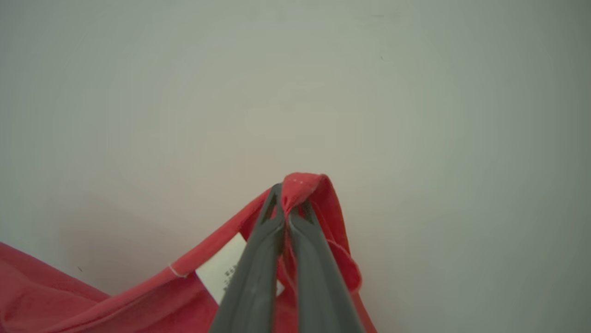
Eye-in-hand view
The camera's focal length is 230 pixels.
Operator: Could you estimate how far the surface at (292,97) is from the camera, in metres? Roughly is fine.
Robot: 0.21
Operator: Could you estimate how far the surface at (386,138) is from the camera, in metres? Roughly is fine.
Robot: 0.20
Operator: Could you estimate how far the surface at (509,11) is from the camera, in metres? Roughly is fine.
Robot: 0.16
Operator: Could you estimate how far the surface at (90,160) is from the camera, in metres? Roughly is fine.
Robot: 0.27
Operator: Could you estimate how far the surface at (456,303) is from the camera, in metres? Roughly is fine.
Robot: 0.23
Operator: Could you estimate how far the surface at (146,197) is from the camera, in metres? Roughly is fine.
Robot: 0.27
